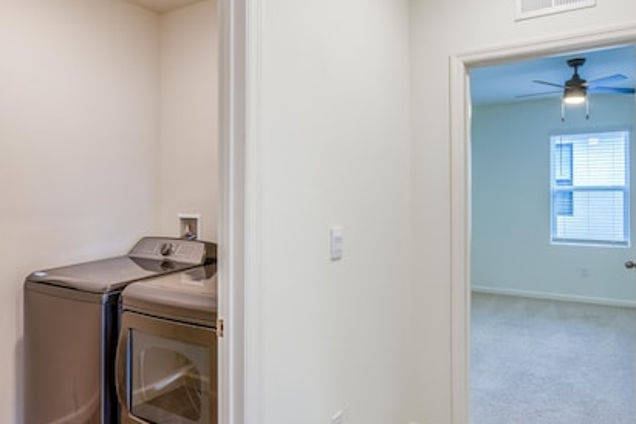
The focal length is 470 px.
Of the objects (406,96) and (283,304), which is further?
(406,96)

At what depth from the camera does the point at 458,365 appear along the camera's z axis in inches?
96.2

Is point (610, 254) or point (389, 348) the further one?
point (610, 254)

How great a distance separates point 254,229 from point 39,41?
1.96m

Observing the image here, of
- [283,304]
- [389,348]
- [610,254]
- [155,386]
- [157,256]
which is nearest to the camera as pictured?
[283,304]

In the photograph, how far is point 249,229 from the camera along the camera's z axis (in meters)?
1.49

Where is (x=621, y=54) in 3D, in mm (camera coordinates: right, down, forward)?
(2666, -1378, 3845)

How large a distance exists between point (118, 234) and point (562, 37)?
8.92 ft

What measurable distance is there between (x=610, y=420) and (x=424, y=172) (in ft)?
6.18

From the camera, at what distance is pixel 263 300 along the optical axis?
5.16 feet

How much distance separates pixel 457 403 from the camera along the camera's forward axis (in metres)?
2.46

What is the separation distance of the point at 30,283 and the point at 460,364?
2.20 m

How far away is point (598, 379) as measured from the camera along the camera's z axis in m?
3.35

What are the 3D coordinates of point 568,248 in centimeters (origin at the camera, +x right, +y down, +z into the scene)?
(313, 45, 562)

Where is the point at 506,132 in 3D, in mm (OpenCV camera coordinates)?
(2497, -1053, 5930)

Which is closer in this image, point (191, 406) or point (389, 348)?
point (191, 406)

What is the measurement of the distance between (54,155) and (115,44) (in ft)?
2.61

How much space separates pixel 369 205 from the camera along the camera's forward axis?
2167 mm

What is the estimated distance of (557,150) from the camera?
566 cm

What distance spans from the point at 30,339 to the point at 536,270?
214 inches

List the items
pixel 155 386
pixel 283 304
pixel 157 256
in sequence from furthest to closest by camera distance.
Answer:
pixel 157 256
pixel 155 386
pixel 283 304

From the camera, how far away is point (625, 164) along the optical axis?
17.1ft

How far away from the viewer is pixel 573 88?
153 inches
